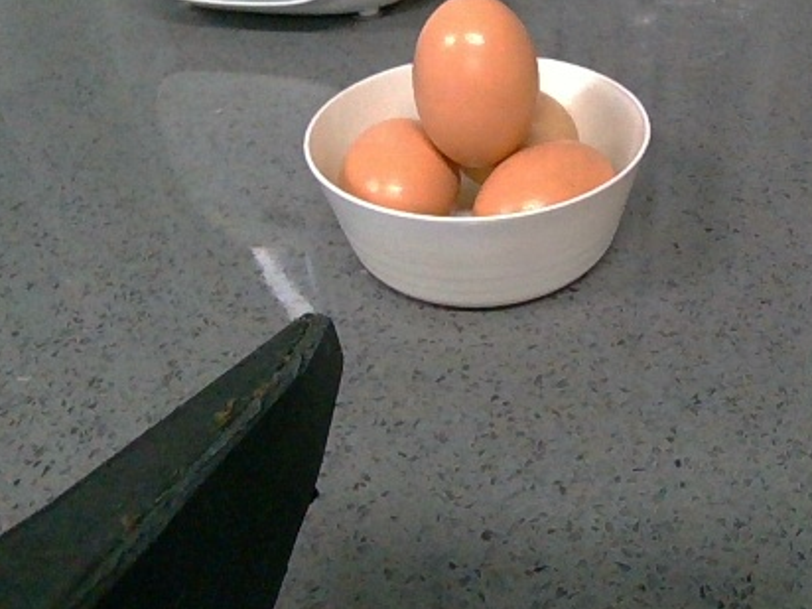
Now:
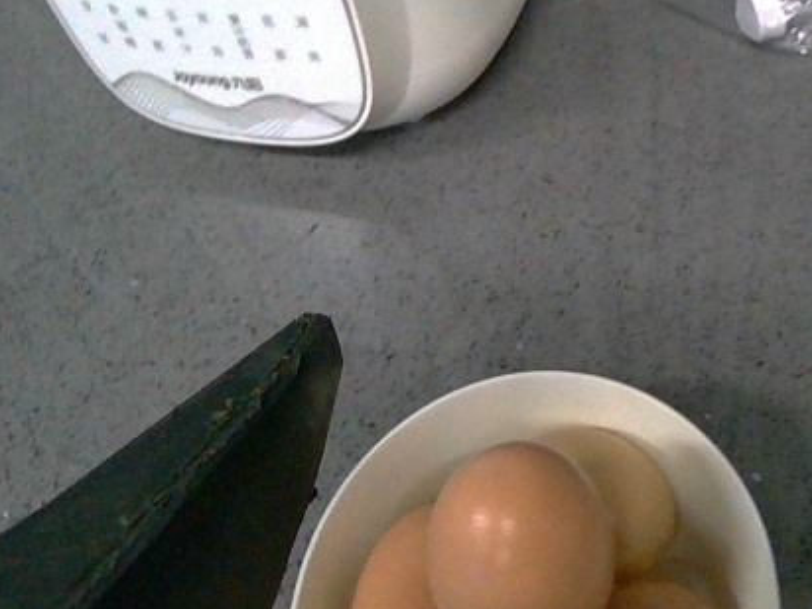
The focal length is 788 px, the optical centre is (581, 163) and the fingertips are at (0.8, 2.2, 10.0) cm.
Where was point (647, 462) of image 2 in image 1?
[560, 111]
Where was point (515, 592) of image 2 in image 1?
[477, 93]
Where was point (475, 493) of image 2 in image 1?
[452, 21]
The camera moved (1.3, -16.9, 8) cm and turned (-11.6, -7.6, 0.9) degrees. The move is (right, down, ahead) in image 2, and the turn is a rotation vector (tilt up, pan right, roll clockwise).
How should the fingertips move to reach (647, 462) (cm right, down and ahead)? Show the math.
Same point in image 1: (560, 111)
Lens distortion: small
Without the rotation = (560, 111) rotated by (11.6, 7.6, -0.9) degrees = (664, -55)
Parallax in y = -55 - 462 = -517 px
Pixels from centre = -55 - 163 = -218 px
Depth = (focal length * move down - pixels from centre * move ahead) / parallax = (788 * (-16.9) - (-218) * 8) / (-517) = (-13317.2 - (-1744)) / (-517) = -11573.2 / (-517) = 22.4 cm
Right of the camera = (x - centre x) * depth / focal length = (647 - 581) * 22.4 / 788 = 1.9 cm
Down from the camera = (y - centre y) * depth / focal length = (462 - 163) * 22.4 / 788 = 8.5 cm
From the fingertips = (right, down, depth) - fingertips = (1.9, 8.5, 22.4) - (0.8, 2.2, 10.0) = (1.1, 6.3, 12.4) cm
Is that point where the fingertips would close? no
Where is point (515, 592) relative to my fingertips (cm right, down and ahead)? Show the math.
Same point in image 1: (477, 93)
Lens distortion: small
Without the rotation = (477, 93) rotated by (11.6, 7.6, -0.9) degrees = (578, -71)
Parallax in y = -71 - 592 = -663 px
Pixels from centre = -71 - 163 = -234 px
Depth = (focal length * move down - pixels from centre * move ahead) / parallax = (788 * (-16.9) - (-234) * 8) / (-663) = (-13317.2 - (-1872)) / (-663) = -11445.2 / (-663) = 17.3 cm
Right of the camera = (x - centre x) * depth / focal length = (515 - 581) * 17.3 / 788 = -1.4 cm
Down from the camera = (y - centre y) * depth / focal length = (592 - 163) * 17.3 / 788 = 9.4 cm
From the fingertips = (right, down, depth) - fingertips = (-1.4, 9.4, 17.3) - (0.8, 2.2, 10.0) = (-2.2, 7.2, 7.3) cm
Is that point where the fingertips would close? no
